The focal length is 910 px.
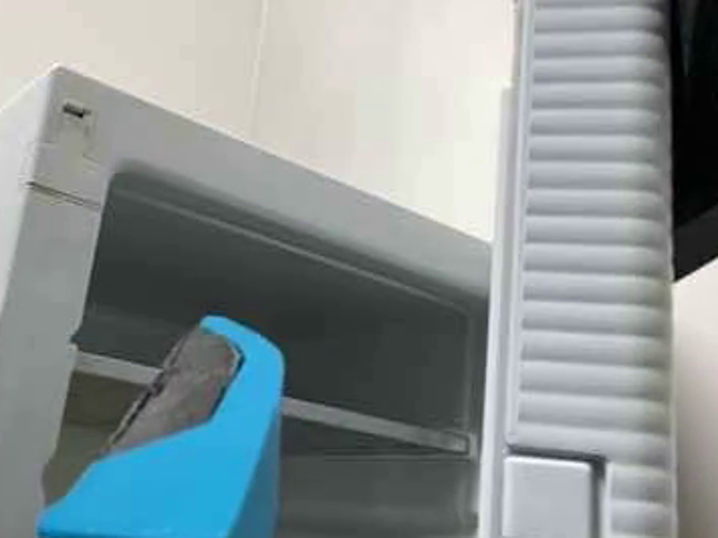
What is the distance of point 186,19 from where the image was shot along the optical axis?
0.74m

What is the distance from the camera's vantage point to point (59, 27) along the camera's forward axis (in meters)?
0.68

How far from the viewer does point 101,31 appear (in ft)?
2.29

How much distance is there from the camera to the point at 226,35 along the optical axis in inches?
29.62

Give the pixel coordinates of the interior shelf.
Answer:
(376,428)
